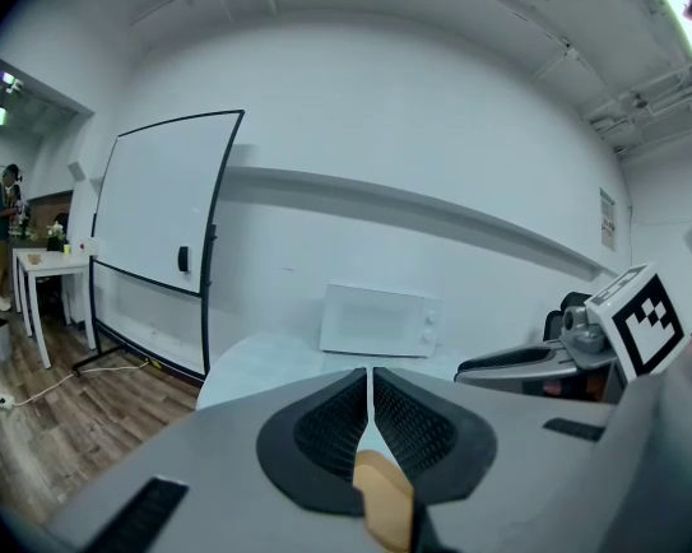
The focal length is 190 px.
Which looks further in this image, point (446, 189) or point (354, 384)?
point (446, 189)

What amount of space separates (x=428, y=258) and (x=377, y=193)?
451 millimetres

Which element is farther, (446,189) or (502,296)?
(502,296)

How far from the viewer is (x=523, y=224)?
82.9cm

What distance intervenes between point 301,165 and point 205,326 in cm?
88.7

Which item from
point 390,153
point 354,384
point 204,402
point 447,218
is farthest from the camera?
point 447,218

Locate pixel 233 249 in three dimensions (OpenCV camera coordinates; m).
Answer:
(-0.661, -0.159, 1.058)

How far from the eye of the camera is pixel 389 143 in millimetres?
831

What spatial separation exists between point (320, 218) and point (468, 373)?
3.272ft

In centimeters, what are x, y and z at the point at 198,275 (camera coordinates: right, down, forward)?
(-66.4, -0.2, 76.4)

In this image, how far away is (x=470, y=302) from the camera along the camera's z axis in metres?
1.012

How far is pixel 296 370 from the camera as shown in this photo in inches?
21.28

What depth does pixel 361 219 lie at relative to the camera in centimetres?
100.7

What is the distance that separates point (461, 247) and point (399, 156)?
61.5 centimetres

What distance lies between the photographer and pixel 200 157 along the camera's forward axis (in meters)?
0.722

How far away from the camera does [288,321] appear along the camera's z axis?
1078 mm

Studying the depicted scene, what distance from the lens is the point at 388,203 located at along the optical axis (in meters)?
0.991

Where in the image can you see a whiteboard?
(159, 210)
